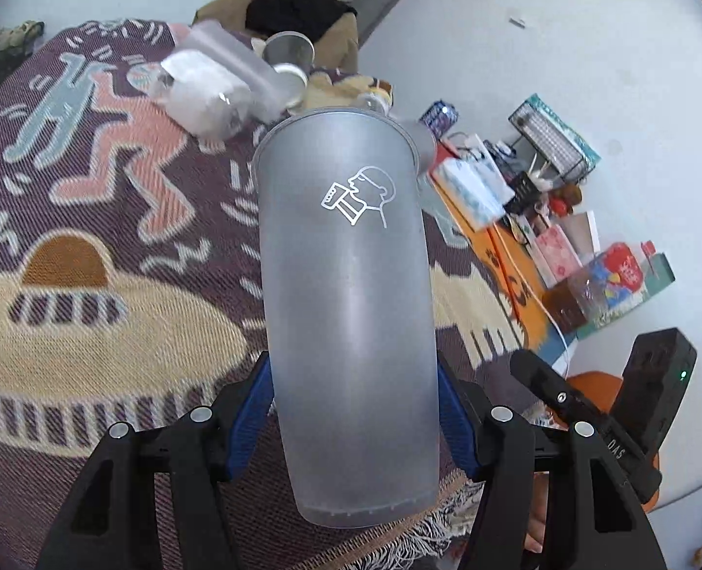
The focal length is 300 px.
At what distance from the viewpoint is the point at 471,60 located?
93.4cm

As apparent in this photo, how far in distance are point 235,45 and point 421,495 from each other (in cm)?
42.4

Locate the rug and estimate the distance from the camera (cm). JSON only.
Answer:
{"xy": [107, 270], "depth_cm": 13.9}

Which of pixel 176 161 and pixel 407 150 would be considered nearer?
pixel 407 150

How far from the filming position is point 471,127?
1001 mm

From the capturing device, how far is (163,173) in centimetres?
19.9

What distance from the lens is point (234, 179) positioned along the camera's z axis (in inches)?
9.45

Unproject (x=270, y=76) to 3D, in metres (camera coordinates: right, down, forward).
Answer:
(-0.093, -0.241, 0.278)

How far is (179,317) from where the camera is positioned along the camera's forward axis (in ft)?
0.519

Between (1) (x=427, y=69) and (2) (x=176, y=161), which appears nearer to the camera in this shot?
(2) (x=176, y=161)

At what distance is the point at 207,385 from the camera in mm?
150

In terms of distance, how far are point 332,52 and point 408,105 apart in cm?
65.9

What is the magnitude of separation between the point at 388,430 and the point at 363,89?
574 millimetres

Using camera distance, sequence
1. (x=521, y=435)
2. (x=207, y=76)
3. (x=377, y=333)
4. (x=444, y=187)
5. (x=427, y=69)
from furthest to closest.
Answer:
(x=427, y=69) > (x=444, y=187) > (x=207, y=76) > (x=377, y=333) > (x=521, y=435)

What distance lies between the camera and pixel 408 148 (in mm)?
121

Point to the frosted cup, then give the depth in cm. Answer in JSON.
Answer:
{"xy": [348, 304], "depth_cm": 9.0}

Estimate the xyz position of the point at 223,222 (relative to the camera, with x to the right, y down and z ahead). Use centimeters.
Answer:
(-9.7, -4.8, 21.2)

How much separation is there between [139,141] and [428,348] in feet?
0.914

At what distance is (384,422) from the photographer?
0.084 m
